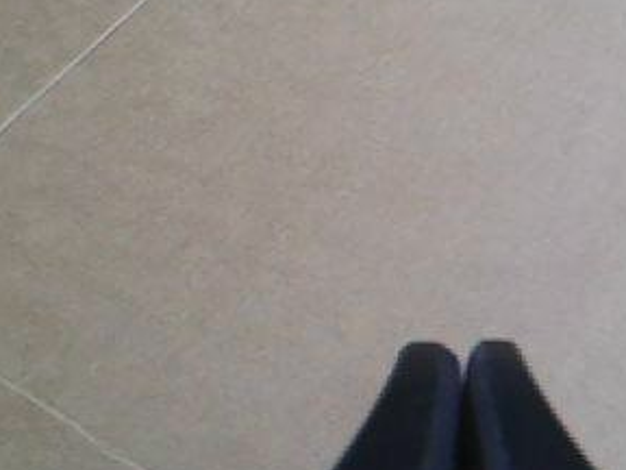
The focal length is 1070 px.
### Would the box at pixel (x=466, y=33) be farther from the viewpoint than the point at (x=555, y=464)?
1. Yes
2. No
1

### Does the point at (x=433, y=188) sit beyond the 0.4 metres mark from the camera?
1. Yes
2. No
2

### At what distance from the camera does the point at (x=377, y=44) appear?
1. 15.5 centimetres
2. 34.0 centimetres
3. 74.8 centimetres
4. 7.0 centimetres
2

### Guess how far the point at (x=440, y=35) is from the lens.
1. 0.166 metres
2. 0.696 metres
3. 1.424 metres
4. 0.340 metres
4

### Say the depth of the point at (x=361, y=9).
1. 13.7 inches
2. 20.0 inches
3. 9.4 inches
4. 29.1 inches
1

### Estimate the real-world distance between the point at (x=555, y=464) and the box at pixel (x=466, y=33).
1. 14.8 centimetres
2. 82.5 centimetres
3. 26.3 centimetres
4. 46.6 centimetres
3

